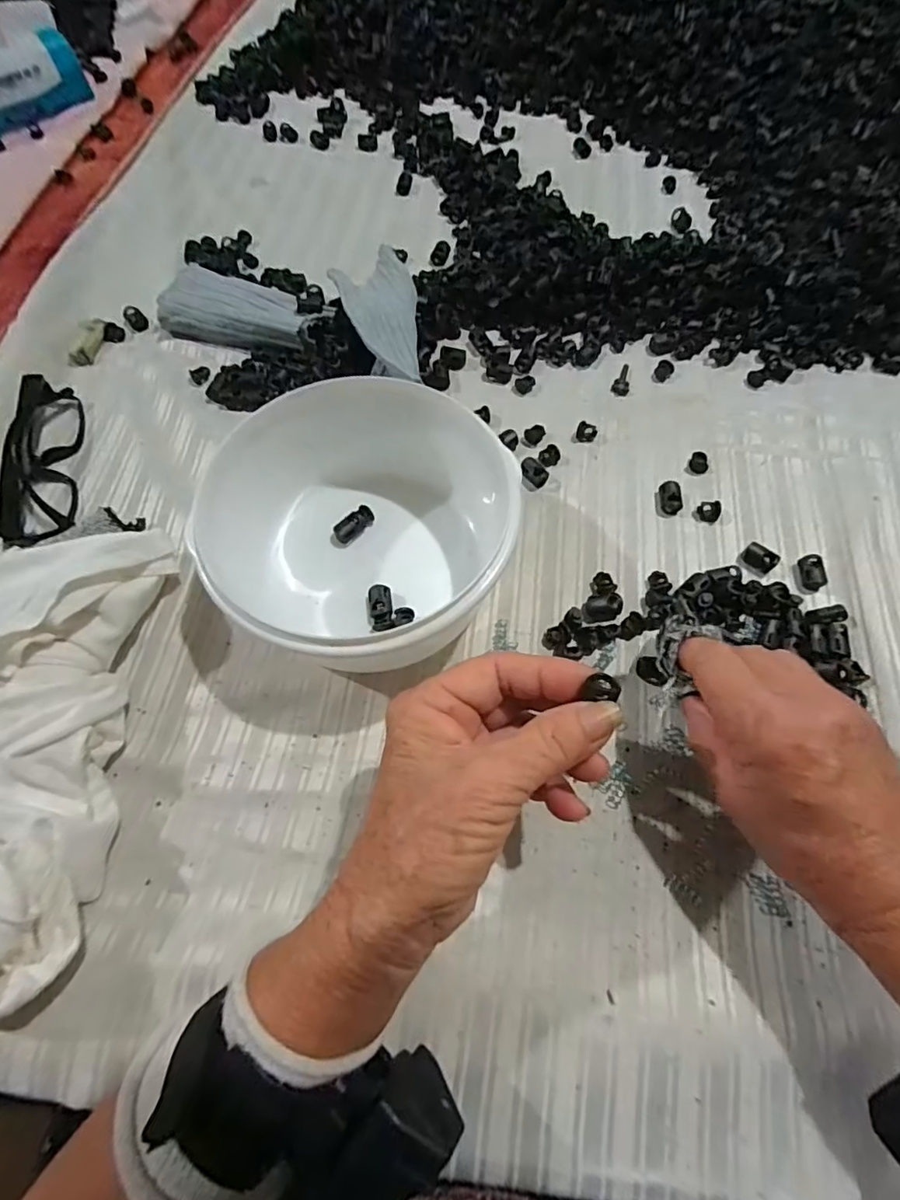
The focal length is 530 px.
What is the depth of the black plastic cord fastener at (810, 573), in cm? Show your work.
Endpoints: (812, 553), (812, 593)
Real span ≈ 2.4 cm
Span in pixels = 593 − 553 = 40 px
Depth = focal length × real span ÷ span in pixels = 530 × 2.4 ÷ 40 = 31.8 cm
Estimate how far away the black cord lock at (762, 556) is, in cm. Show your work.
Endpoints: (743, 550), (774, 568)
Real span ≈ 2.2 cm
Span in pixels = √((774 − 743)² + (568 − 550)²) = 36 px
Depth = focal length × real span ÷ span in pixels = 530 × 2.2 ÷ 36 = 32.4 cm
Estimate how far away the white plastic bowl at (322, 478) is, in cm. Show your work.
Endpoints: (186, 525), (520, 525)
Real span ≈ 18.4 cm
Span in pixels = 520 − 186 = 334 px
Depth = focal length × real span ÷ span in pixels = 530 × 18.4 ÷ 334 = 29.2 cm
